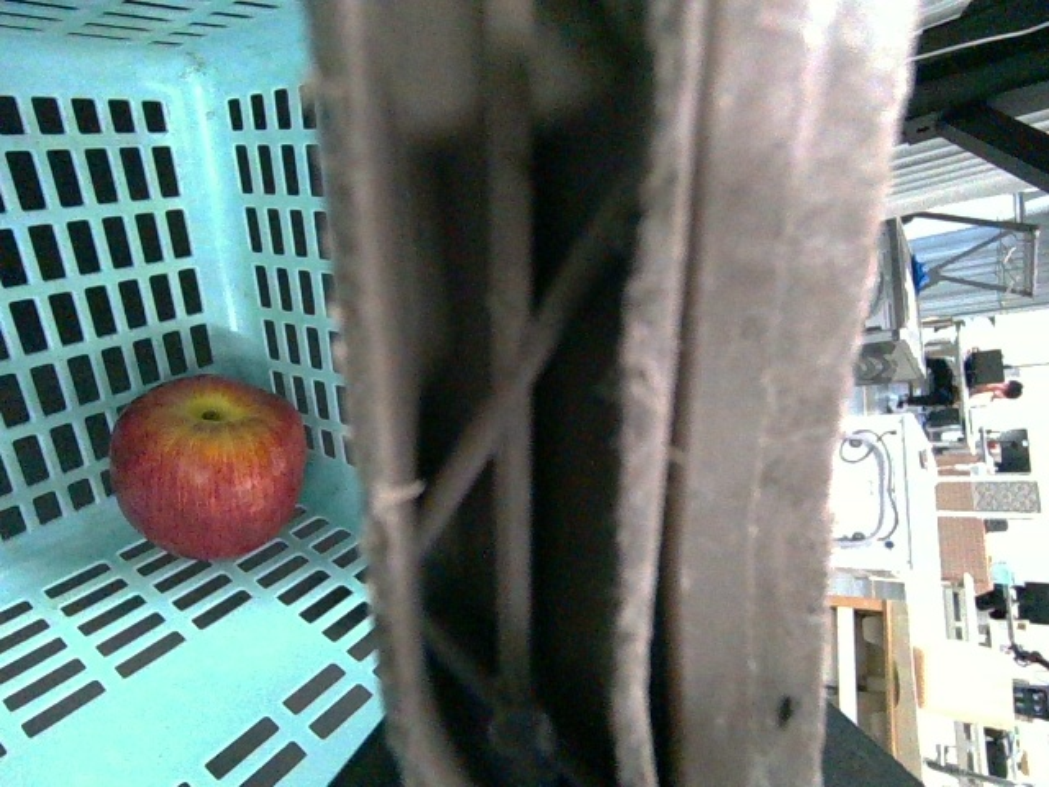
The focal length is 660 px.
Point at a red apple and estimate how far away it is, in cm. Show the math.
Location: (207, 464)
Edge pixels: (180, 554), (230, 379)
Apparent size = sqrt((230 - 180)^2 + (554 - 379)^2) = 182 px
Physical size ≈ 7.4 cm
Distance from the camera = focal length * physical size / apparent size = 660 * 7.4 / 182 = 26.8 cm
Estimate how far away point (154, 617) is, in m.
0.258
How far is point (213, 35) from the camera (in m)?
0.241
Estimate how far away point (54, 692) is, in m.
0.226
